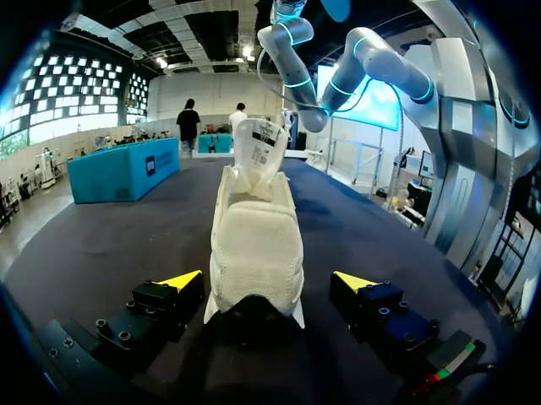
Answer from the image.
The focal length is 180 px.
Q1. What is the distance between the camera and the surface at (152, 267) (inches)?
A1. Close to 7.3 in.

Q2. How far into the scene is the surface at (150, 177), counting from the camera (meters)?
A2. 0.428 m or so.

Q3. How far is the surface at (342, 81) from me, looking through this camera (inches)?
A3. About 17.9 in.

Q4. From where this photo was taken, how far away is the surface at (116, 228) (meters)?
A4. It's about 0.248 m away.

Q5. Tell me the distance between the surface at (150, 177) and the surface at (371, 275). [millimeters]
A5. Close to 560 mm.

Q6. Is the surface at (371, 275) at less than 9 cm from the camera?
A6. no

